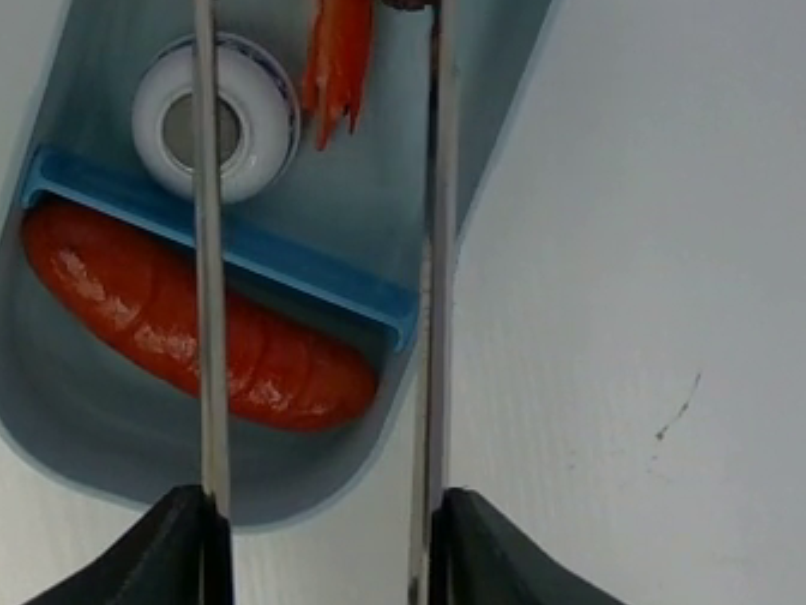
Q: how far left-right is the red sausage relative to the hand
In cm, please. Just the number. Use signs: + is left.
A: 0.8
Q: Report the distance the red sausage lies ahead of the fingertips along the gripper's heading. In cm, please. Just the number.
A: 7.1
